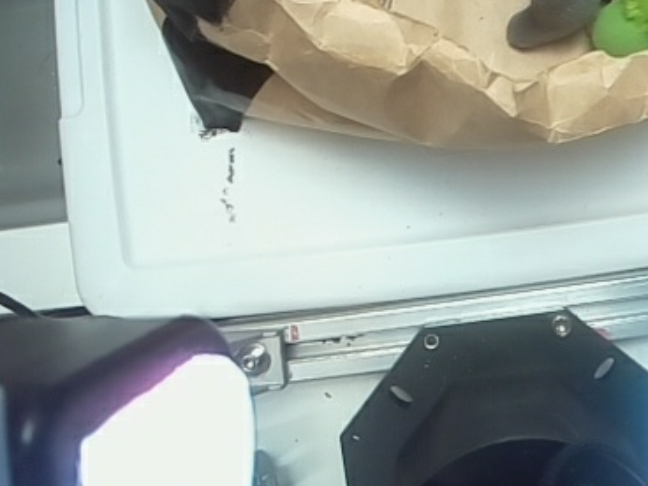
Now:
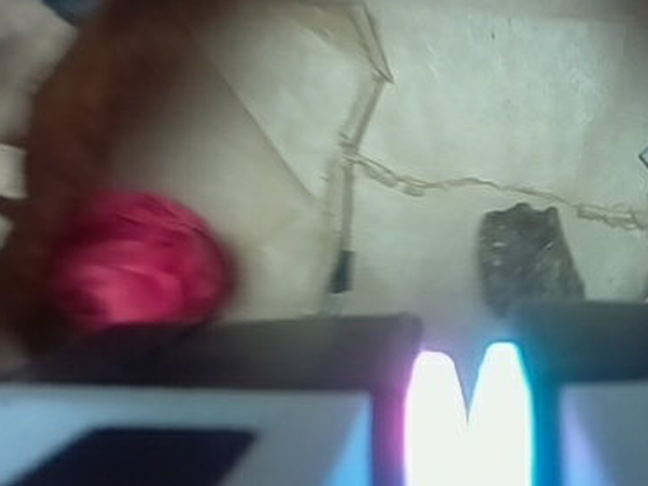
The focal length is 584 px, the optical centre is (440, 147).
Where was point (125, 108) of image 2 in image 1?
out of view
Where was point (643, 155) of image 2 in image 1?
out of view
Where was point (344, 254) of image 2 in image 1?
out of view
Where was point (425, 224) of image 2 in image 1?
out of view
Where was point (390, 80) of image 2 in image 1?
out of view
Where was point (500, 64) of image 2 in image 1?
out of view
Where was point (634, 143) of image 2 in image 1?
out of view
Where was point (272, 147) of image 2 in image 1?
out of view
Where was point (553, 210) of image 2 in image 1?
out of view
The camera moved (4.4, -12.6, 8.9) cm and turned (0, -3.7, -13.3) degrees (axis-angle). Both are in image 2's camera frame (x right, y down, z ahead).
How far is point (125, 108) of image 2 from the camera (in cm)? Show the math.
Match in image 1: out of view, so can't triangulate
Depth ≈ 20.5 cm
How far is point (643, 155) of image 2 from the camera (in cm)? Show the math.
Match in image 1: out of view, so can't triangulate
Depth ≈ 19.5 cm
